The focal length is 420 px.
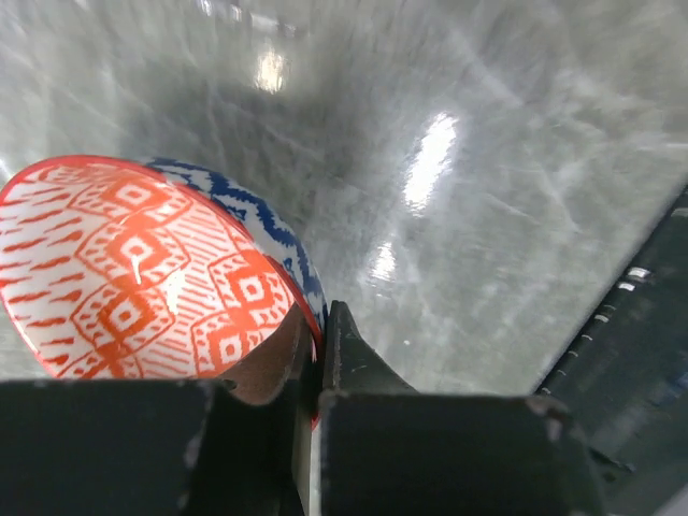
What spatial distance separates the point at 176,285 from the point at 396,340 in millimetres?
113

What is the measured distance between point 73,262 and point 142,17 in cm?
9.4

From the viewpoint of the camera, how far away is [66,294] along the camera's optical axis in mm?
157

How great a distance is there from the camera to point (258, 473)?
0.053m

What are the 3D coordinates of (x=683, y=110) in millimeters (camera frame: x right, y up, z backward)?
(135, 60, -164)

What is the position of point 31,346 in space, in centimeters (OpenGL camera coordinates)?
(-11.4, -3.1, -15.2)

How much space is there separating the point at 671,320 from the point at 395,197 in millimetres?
156

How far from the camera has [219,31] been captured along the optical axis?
156 millimetres

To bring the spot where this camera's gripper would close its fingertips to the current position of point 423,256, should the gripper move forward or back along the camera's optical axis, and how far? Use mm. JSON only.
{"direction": "forward", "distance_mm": 50}

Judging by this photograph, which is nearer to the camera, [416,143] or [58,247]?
[58,247]

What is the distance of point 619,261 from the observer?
0.197 metres

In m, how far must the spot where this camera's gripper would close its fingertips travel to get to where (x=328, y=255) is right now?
0.055

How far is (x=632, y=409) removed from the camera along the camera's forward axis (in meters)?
0.238

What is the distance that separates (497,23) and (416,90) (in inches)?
1.43

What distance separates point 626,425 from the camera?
245 millimetres

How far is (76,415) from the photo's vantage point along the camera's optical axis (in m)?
0.032

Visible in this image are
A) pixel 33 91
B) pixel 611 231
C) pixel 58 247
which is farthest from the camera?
pixel 611 231

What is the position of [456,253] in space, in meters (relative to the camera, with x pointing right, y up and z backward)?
(0.053, 0.004, -0.197)

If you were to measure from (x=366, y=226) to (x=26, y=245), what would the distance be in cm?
12.9

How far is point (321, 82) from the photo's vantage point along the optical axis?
0.164 meters

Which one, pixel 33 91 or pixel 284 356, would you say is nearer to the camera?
pixel 284 356

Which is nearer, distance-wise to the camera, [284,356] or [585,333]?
[284,356]

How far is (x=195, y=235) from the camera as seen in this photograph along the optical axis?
163 mm

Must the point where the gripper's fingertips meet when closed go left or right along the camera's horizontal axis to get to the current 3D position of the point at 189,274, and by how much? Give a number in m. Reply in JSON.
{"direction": "left", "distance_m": 0.057}

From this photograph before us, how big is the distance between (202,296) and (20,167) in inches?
3.97

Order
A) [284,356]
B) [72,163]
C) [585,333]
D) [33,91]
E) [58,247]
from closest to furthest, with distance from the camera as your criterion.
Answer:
[284,356], [72,163], [58,247], [33,91], [585,333]

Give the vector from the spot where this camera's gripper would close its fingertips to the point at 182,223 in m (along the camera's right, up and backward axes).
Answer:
(-0.054, 0.032, -0.009)
